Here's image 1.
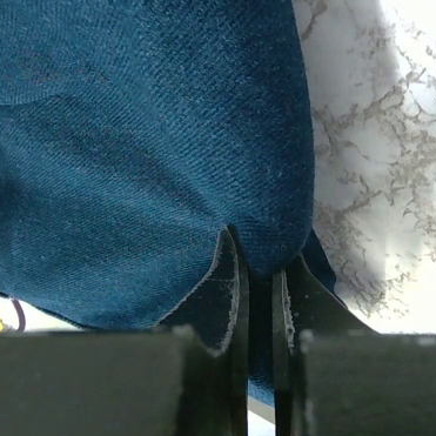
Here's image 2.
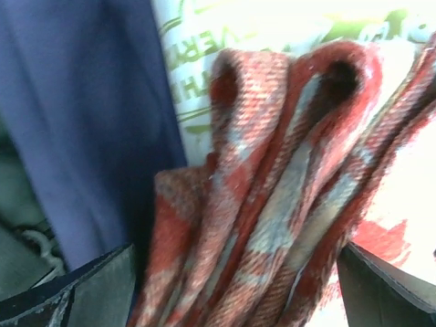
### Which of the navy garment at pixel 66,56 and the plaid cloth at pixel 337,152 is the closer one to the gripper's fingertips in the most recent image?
plaid cloth

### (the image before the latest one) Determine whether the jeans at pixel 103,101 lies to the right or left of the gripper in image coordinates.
left

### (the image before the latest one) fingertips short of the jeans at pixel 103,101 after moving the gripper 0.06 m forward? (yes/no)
No.

